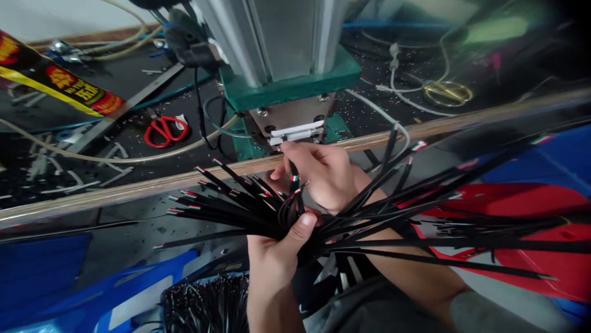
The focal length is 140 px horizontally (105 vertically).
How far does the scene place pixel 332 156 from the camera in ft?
0.486

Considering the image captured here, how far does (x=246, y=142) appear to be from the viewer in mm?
227

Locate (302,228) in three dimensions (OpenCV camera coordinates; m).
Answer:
(0.010, 0.084, 0.145)

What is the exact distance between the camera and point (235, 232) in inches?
5.04

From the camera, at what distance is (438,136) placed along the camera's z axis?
399mm

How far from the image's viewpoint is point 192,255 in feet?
2.689

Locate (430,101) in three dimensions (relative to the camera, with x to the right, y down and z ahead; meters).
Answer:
(0.251, -0.154, 0.265)

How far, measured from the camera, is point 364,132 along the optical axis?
0.807 feet

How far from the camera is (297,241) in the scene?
140 mm

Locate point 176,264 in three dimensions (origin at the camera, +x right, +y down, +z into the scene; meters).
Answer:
(-0.582, 0.658, 0.723)

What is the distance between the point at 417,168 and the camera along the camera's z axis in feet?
3.291

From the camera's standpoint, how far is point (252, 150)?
0.726 feet
